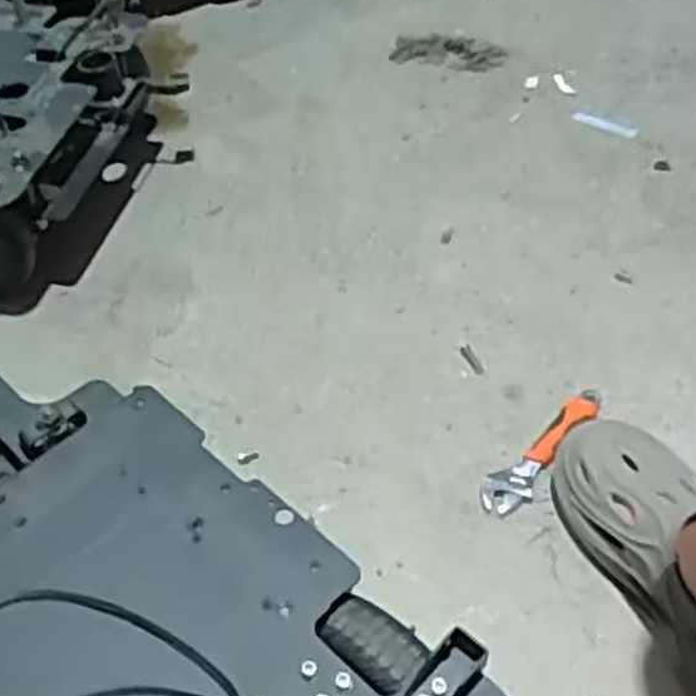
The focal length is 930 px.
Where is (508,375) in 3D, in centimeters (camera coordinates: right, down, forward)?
(17.5, 2.9, 103.3)

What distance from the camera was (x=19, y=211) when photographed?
102.3 centimetres

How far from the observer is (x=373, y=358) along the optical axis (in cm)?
104.3

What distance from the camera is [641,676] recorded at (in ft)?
2.694

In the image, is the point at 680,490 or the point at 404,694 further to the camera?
the point at 680,490

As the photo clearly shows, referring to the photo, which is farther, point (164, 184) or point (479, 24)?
point (479, 24)

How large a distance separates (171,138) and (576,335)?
610mm

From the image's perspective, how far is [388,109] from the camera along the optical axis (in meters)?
1.320

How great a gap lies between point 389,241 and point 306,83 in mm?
319

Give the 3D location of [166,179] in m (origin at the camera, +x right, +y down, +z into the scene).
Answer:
(-0.244, -0.225, 1.234)

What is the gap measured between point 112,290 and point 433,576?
0.514 meters

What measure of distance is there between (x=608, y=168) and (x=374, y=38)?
1.578 feet

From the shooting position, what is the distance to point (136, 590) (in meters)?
0.680

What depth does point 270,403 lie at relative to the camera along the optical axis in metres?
1.002

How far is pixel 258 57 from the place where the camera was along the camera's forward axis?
1410mm

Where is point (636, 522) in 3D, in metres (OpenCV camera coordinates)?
(0.247, 0.149, 0.824)

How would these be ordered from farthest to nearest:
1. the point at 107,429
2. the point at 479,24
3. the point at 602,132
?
the point at 479,24, the point at 602,132, the point at 107,429

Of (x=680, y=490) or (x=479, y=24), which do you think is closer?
(x=680, y=490)

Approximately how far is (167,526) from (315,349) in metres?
0.367

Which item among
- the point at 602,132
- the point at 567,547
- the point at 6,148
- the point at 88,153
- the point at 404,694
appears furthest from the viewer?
the point at 602,132

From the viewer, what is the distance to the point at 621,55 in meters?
1.387

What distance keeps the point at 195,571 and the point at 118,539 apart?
66 mm

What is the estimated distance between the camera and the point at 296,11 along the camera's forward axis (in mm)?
1497
